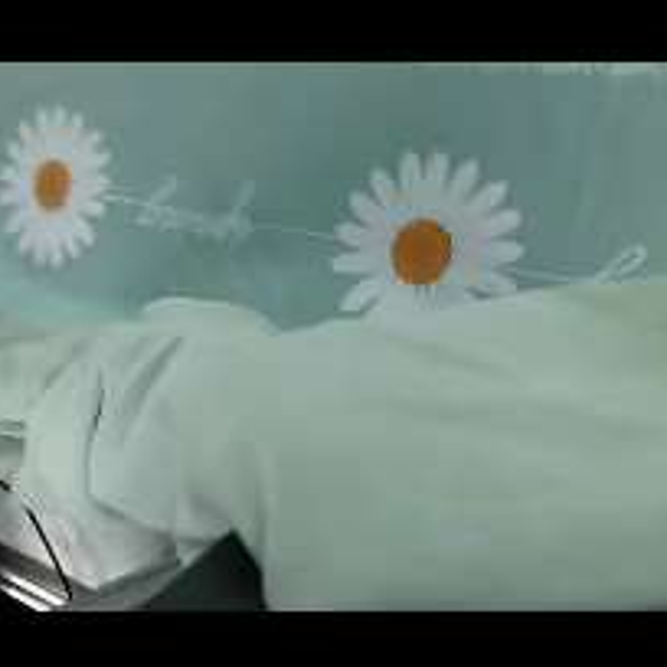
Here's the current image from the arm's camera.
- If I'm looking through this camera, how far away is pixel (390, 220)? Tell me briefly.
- 45.9 centimetres from the camera.
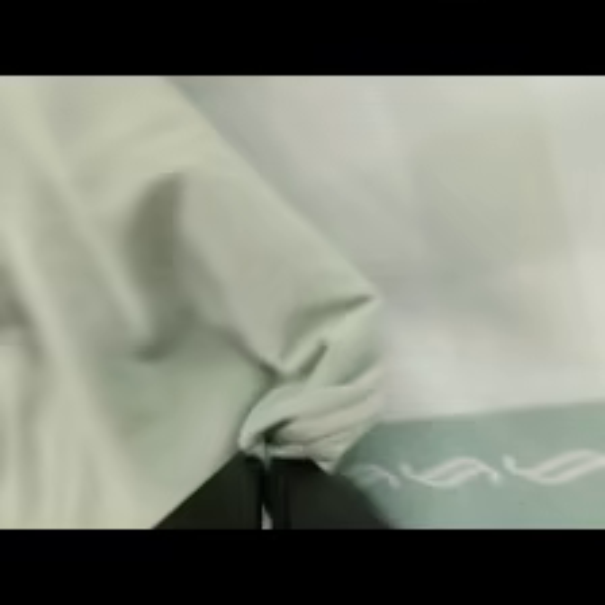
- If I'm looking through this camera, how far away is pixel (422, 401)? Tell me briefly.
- 19.8 centimetres from the camera.
